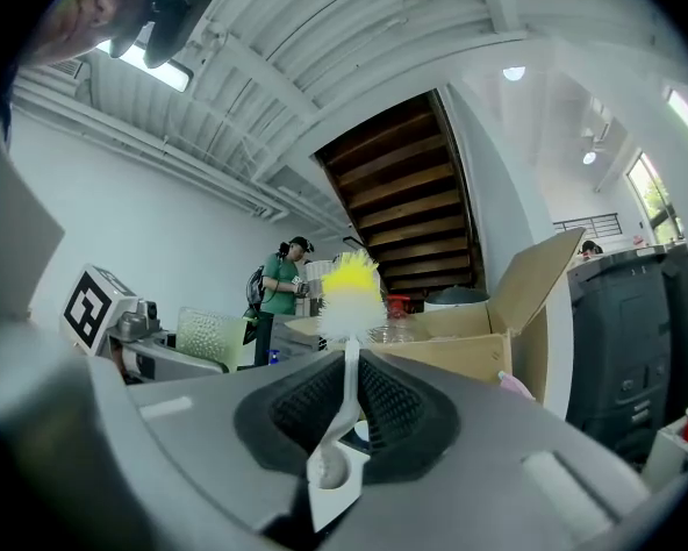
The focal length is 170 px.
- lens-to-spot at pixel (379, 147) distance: 4.7 ft
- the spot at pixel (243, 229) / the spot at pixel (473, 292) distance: 9.4 ft
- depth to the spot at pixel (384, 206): 6.3 ft
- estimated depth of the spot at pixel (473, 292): 3.5 ft
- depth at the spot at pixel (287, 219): 9.7 ft
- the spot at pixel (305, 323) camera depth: 2.6 ft
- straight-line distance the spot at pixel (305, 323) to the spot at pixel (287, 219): 8.6 ft
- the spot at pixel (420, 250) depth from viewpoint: 7.0 ft
